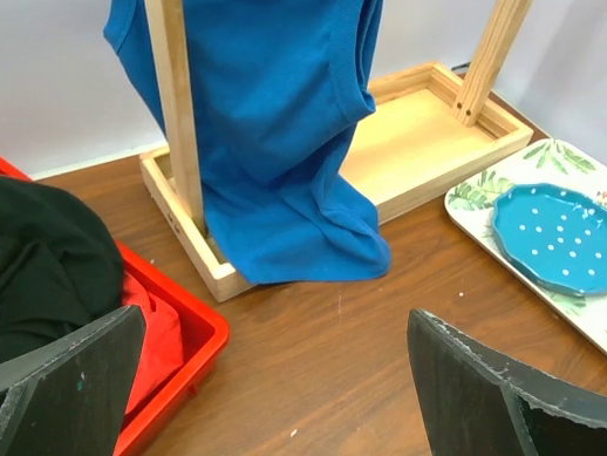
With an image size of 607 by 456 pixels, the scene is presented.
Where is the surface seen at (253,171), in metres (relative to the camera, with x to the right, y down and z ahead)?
(-0.059, -0.066, 0.540)

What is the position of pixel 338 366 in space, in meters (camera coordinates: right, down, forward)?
(0.038, 0.154, 0.504)

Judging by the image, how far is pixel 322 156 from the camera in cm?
52.2

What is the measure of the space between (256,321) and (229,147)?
0.667 ft

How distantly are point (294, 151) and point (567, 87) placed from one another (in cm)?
61.6

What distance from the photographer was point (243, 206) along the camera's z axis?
1.934 ft

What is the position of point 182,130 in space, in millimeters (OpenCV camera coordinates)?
(-122, -98, 462)

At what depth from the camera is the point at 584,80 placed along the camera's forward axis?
31.45 inches

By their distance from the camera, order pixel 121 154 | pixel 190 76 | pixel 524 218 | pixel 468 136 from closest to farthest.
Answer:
1. pixel 190 76
2. pixel 524 218
3. pixel 121 154
4. pixel 468 136

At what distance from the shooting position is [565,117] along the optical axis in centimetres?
84.9

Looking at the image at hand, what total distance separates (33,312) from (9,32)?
35.4 centimetres

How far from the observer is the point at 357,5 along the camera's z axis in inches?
15.02

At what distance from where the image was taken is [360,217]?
0.575m

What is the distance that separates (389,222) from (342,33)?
0.311 m

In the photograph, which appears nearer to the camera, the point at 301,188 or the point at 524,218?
the point at 301,188

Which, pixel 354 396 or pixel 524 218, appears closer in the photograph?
pixel 354 396

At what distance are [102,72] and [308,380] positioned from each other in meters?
0.493

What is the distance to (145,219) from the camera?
0.616 meters

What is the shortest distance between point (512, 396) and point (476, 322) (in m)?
0.514

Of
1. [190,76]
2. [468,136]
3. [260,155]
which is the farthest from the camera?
[468,136]

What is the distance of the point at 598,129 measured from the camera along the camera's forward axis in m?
0.802

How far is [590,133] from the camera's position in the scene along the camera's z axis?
0.817 m

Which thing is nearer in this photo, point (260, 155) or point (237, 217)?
point (260, 155)
